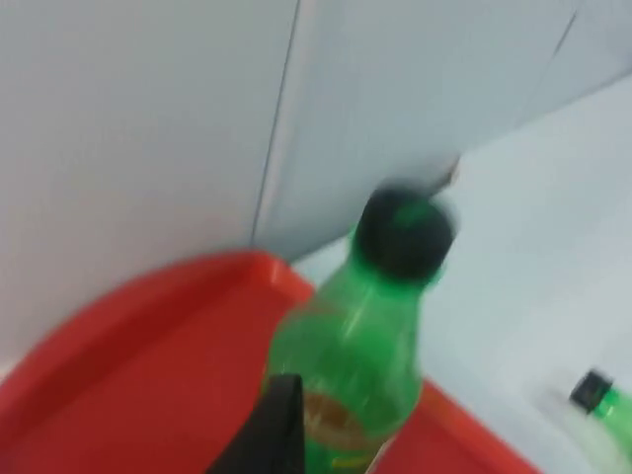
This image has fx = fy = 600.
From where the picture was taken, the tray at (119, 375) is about 0.39 m away.
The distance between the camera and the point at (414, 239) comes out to 0.17 m.
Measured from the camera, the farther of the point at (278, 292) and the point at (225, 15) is the point at (278, 292).
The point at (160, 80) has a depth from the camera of 0.31 m.
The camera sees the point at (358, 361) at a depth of 0.20 m.
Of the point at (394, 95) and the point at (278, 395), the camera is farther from the point at (394, 95).
